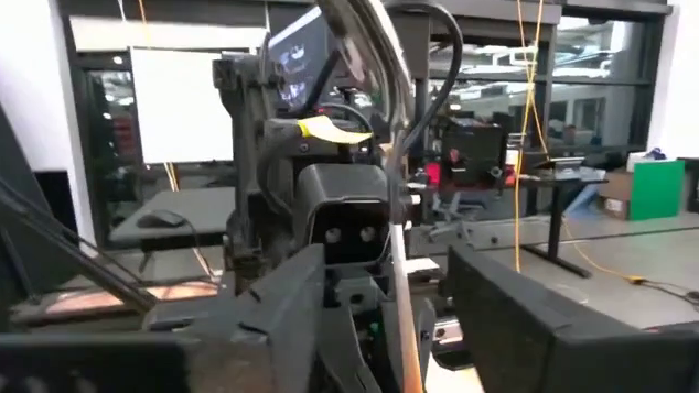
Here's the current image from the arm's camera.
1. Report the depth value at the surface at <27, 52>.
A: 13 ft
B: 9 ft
B
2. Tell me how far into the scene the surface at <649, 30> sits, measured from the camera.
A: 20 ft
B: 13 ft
B
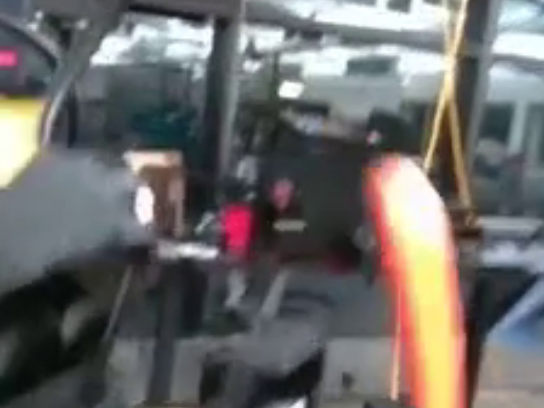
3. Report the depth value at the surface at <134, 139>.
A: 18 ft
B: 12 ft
B
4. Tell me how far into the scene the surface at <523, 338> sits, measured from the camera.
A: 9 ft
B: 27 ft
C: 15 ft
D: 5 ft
C
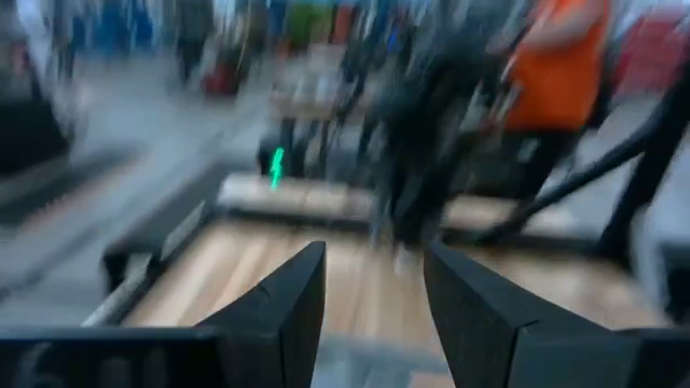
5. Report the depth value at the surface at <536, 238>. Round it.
2 ft.
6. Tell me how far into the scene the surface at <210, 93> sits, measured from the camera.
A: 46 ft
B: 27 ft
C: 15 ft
C
